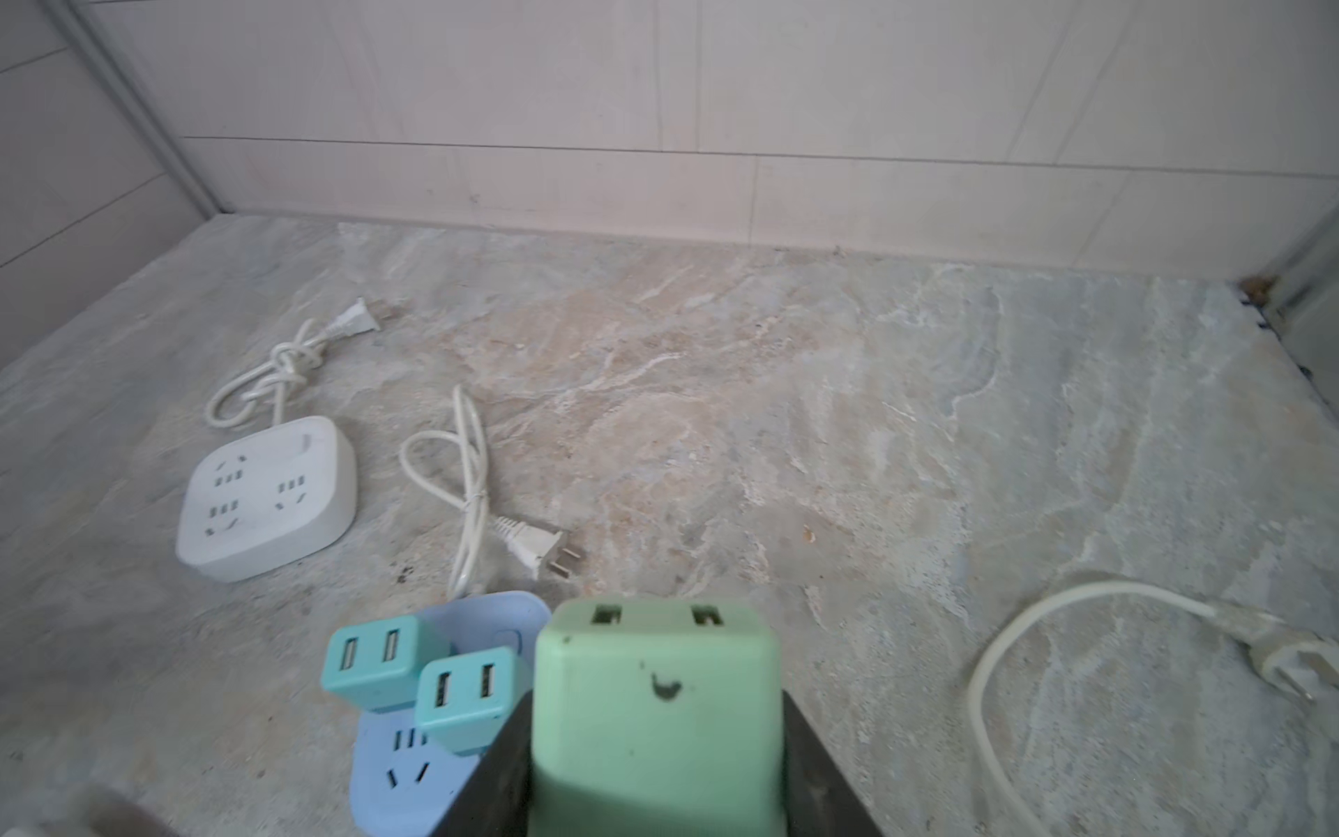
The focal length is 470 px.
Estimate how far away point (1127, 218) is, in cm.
41.9
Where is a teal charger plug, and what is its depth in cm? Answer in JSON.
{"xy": [379, 655], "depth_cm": 20.1}
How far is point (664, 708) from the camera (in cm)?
7.2
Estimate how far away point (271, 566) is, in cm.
30.7
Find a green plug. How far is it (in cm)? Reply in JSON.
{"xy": [657, 736], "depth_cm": 7.2}
